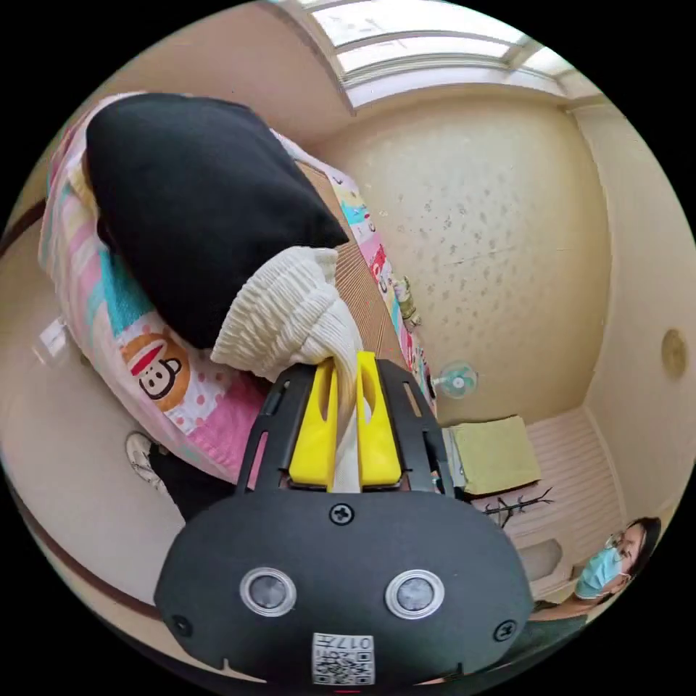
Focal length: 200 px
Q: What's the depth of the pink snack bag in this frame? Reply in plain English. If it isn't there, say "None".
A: None
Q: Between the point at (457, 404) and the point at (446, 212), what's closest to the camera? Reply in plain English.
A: Going with the point at (446, 212).
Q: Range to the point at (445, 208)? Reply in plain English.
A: It's 133 centimeters away.
